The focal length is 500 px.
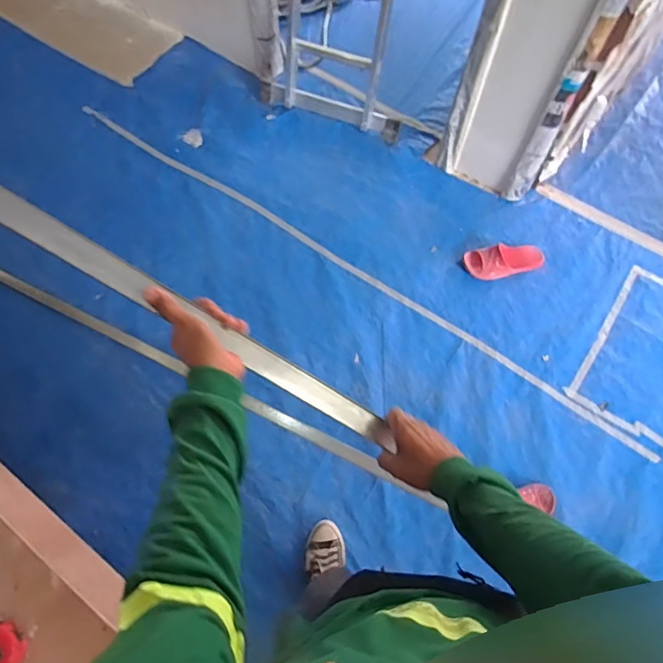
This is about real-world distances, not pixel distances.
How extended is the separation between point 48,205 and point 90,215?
15.9 centimetres

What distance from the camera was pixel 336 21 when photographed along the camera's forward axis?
2.168 meters

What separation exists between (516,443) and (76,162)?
1.875m

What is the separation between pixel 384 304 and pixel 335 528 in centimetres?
72.1

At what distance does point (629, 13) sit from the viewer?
1248mm

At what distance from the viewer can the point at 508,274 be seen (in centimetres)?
170.0

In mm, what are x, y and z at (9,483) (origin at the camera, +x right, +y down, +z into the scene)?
(-627, 298, 931)

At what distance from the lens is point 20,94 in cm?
196.2

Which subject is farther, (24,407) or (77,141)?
(77,141)

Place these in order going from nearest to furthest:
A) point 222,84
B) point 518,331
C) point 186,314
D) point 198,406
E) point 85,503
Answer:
point 198,406 → point 186,314 → point 85,503 → point 518,331 → point 222,84

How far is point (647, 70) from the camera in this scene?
6.563 feet

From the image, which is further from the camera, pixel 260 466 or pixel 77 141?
pixel 77 141

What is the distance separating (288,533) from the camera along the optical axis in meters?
1.373

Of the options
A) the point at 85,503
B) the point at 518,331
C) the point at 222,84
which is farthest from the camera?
the point at 222,84

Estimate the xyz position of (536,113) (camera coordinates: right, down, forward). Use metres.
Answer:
(0.592, -0.628, 1.512)

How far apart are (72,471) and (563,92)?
1786 mm

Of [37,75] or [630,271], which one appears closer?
[630,271]

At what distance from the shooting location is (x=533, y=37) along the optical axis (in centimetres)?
133.3

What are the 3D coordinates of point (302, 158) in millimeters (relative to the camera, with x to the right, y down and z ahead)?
(-116, -649, 1924)

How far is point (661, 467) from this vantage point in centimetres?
145.0

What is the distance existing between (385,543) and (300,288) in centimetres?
85.0

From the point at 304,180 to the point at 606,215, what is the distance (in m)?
1.066

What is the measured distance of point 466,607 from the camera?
19.01 inches
